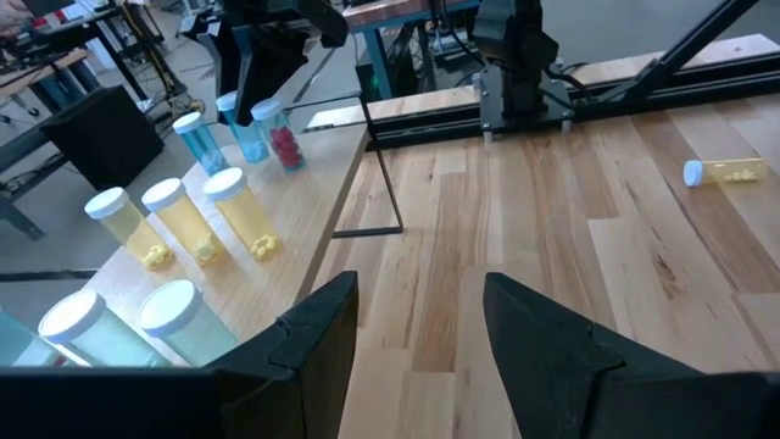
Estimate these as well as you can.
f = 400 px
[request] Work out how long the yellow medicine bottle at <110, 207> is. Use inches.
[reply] Approximately 3 inches
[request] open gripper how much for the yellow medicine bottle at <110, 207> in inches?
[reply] Approximately 1 inch
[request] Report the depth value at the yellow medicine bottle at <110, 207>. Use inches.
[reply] Approximately 10 inches
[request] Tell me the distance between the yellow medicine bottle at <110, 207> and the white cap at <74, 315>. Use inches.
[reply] Approximately 4 inches
